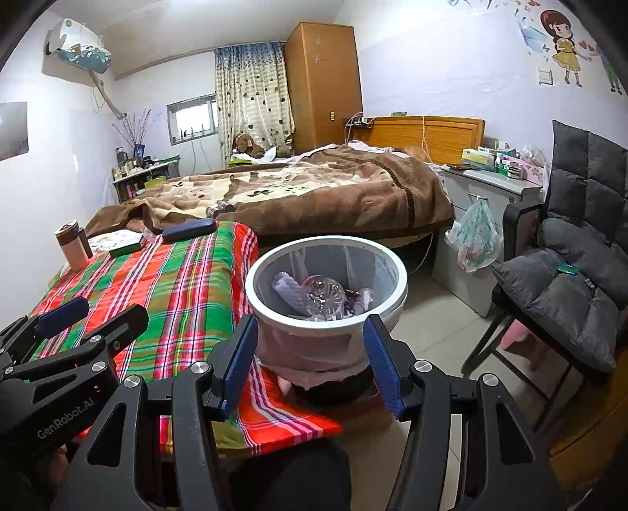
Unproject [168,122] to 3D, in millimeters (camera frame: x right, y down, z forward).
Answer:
(-1613, -1607, 2123)

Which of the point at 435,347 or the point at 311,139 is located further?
the point at 311,139

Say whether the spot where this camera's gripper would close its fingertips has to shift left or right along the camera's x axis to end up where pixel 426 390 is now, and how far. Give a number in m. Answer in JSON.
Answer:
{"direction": "right", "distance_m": 0.038}

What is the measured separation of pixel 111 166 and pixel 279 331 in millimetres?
2767

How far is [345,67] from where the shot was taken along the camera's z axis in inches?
69.16

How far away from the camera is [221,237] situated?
0.509 meters

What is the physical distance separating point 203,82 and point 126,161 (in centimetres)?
126.0

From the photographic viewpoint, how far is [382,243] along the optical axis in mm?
939

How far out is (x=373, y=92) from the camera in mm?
1736

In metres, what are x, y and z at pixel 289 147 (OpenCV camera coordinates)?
(-0.209, -1.330, 2.628)

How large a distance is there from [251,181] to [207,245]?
1060 millimetres

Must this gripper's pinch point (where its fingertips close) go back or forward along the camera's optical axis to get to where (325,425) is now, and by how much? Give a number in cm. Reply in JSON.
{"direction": "forward", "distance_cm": 10.8}

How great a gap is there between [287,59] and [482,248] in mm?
2721

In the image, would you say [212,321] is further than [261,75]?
No

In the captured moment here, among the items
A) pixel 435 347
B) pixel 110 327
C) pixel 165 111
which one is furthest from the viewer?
pixel 165 111

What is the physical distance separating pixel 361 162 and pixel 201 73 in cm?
230.5

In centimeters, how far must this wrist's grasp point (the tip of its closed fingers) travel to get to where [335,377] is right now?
19.8

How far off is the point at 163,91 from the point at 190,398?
125.04 inches

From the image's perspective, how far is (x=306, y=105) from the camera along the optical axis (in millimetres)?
1976

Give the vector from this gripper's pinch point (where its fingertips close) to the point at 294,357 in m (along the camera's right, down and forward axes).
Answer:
(-0.018, 0.089, 0.170)

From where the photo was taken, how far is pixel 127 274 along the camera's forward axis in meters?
0.400

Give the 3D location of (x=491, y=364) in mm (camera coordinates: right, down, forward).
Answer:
(652, 365, 611)

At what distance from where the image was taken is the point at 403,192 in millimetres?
902

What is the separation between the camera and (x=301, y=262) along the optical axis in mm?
453

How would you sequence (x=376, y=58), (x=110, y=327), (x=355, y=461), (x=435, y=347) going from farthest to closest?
(x=376, y=58)
(x=435, y=347)
(x=355, y=461)
(x=110, y=327)

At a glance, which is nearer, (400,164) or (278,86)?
(400,164)

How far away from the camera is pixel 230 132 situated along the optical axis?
93.33 inches
